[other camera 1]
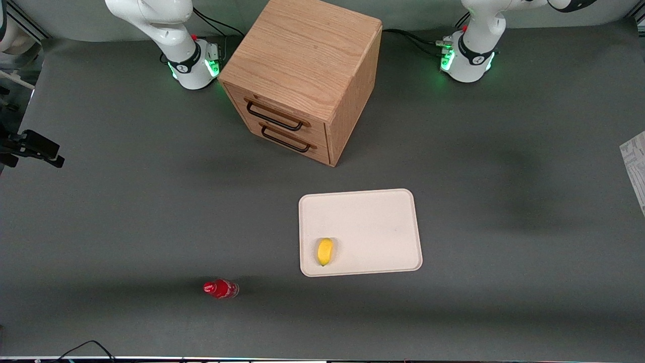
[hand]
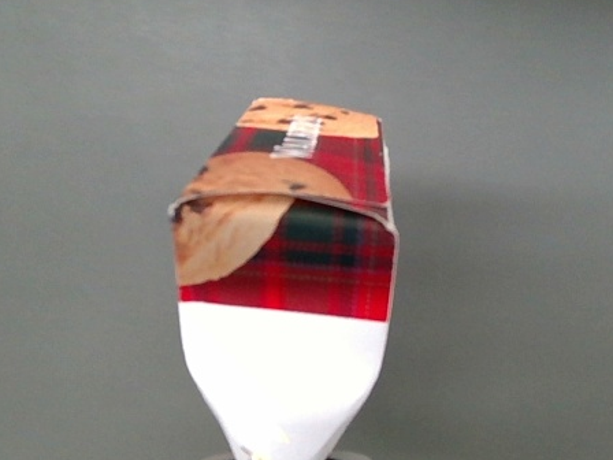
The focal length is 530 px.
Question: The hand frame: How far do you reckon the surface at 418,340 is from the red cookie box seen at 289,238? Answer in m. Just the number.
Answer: 0.453

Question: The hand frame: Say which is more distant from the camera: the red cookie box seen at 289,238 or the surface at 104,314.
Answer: surface at 104,314

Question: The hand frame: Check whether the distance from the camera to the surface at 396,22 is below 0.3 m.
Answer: No

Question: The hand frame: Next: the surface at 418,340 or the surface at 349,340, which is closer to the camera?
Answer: surface at 349,340

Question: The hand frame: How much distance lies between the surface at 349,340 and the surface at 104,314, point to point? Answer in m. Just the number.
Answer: 0.470

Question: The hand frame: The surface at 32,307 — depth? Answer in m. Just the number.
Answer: 0.518

